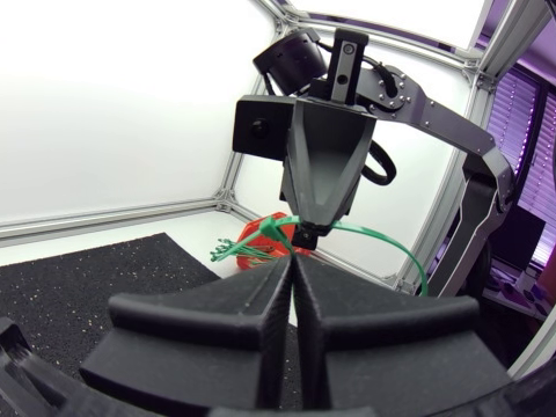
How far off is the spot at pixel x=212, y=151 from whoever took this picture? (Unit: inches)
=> It's 34.6 in away.
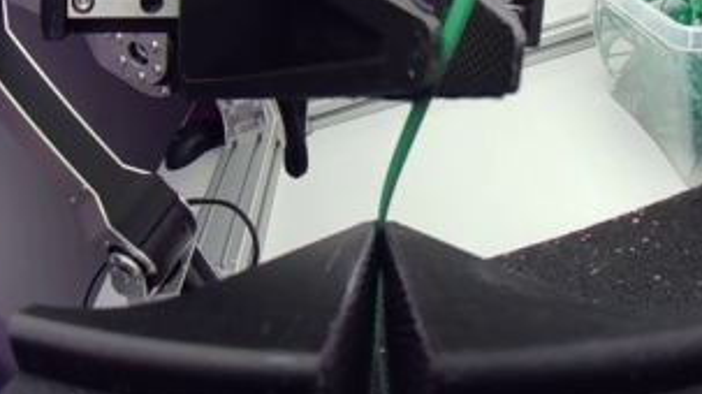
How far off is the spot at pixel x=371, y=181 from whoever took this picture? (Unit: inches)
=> It's 24.3 in away.
